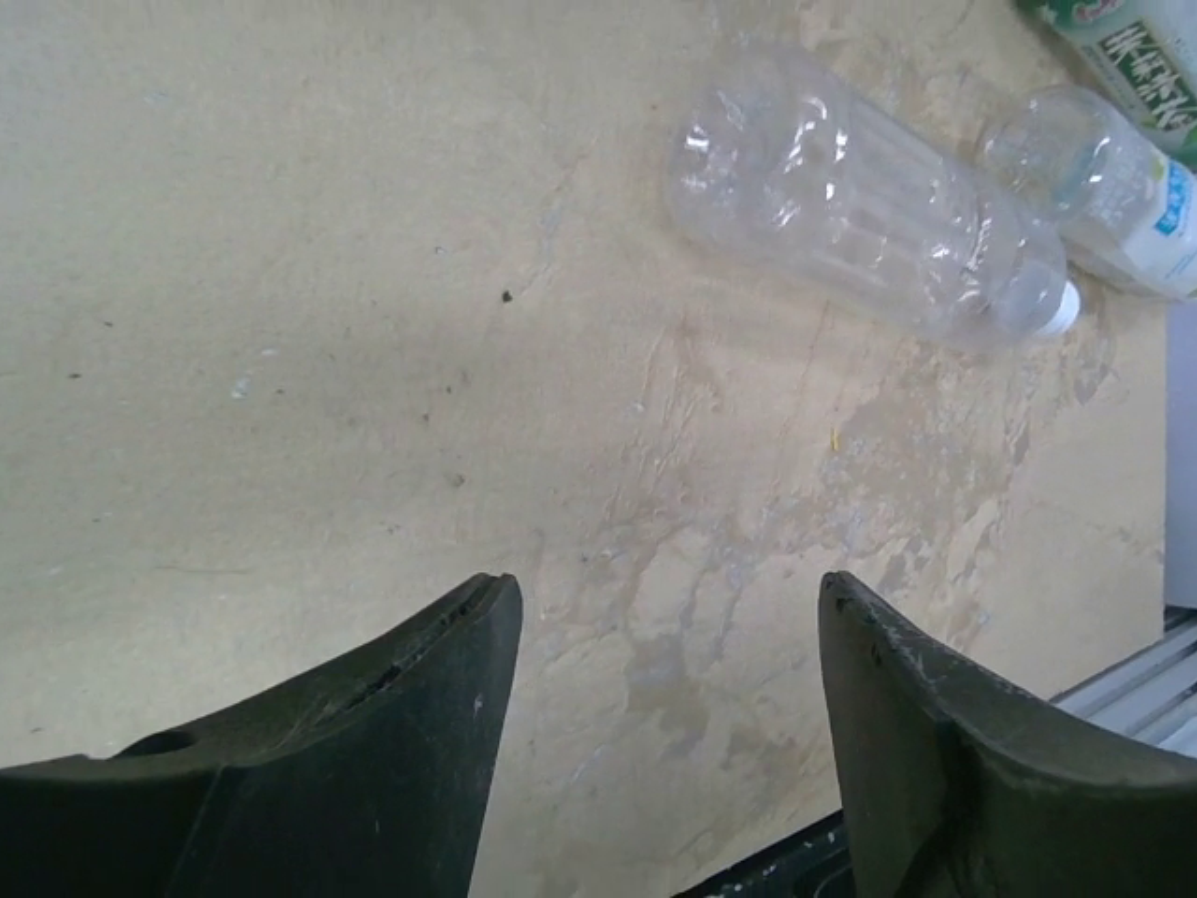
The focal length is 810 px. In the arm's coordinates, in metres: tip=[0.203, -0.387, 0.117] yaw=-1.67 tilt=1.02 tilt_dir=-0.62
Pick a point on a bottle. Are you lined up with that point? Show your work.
Bottle: pixel (808, 186)
Going straight down, the gripper lands at: (446, 535)
Offset right in the image ≈ 0.141 m
Offset up in the image ≈ 0.128 m
Image right, in the arm's axes = (cos(yaw), sin(yaw)) = (cos(-1.67), sin(-1.67)) = (-0.099, -0.995)
Image up, in the arm's axes = (-sin(yaw), cos(yaw)) = (0.995, -0.099)
Move = offset right × image right + offset up × image up = 0.141 × (-0.099, -0.995) + 0.128 × (0.995, -0.099) = (0.113, -0.153) m
Target = tip + move = (0.203, -0.387) + (0.113, -0.153) = (0.316, -0.540) m
Distance to move = √(0.113² + (-0.153)²) = 0.190 m
Lined up (within 0.02 m)? 0.190 ≥ 0.02, so no
